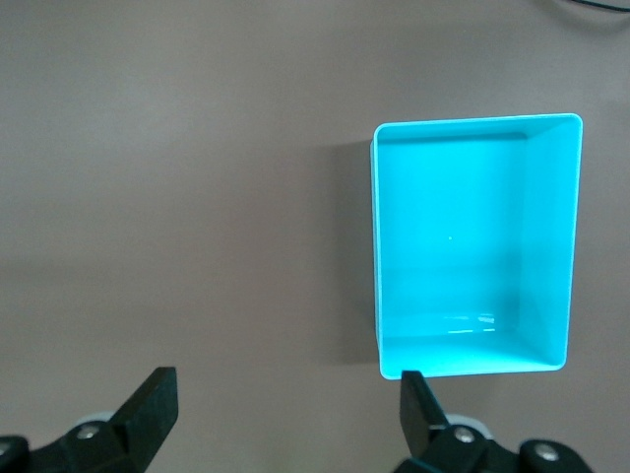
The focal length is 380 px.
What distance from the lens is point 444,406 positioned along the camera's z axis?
61.2cm

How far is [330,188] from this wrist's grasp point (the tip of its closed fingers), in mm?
409

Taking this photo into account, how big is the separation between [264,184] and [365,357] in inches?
12.13

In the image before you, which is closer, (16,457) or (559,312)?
(16,457)

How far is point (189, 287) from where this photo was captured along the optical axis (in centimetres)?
57.7

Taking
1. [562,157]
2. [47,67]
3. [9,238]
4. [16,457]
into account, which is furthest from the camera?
[9,238]

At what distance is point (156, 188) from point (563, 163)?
1.796 ft

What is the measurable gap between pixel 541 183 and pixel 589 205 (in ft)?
0.335

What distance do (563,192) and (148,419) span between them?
52.1 cm

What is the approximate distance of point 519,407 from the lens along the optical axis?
24.10 inches

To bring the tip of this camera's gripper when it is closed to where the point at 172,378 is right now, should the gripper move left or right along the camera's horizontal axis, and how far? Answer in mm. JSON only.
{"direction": "left", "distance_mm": 45}

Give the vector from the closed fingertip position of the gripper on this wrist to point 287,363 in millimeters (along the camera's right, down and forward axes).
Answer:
(-36, 137, 435)

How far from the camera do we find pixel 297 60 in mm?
518

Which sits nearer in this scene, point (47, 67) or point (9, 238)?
point (47, 67)

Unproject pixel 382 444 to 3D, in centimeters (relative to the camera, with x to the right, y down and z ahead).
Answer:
(10.8, 34.2, 62.6)

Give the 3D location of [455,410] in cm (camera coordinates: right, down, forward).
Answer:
(22.4, 27.9, 61.3)

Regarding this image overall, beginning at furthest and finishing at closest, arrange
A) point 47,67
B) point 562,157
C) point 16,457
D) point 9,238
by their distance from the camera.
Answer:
point 9,238
point 47,67
point 562,157
point 16,457

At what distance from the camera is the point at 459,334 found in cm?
59.0

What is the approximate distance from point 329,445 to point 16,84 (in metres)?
0.715

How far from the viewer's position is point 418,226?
56.0cm

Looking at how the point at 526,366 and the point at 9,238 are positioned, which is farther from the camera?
the point at 9,238

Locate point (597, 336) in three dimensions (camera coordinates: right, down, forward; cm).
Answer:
(43.7, 15.4, 58.9)

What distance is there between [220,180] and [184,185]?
5.2 centimetres

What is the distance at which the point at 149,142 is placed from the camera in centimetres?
53.8

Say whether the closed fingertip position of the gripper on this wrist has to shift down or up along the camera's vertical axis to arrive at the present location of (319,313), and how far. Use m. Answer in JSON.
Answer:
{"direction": "down", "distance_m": 0.056}

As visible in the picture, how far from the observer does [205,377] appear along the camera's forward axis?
23.77 inches

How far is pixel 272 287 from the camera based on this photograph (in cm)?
57.7
